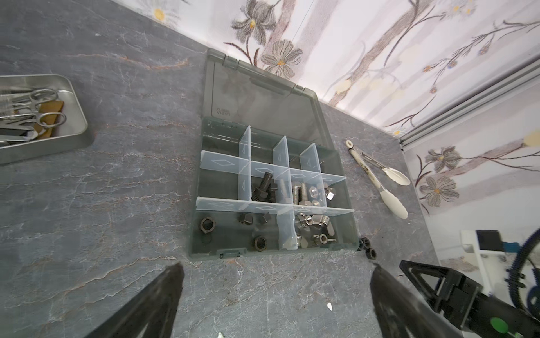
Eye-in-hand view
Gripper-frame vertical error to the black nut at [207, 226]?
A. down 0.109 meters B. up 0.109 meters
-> A. down 0.109 meters
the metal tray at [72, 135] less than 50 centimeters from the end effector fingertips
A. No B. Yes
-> B. Yes
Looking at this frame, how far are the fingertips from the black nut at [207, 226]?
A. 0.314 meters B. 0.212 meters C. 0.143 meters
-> B. 0.212 meters
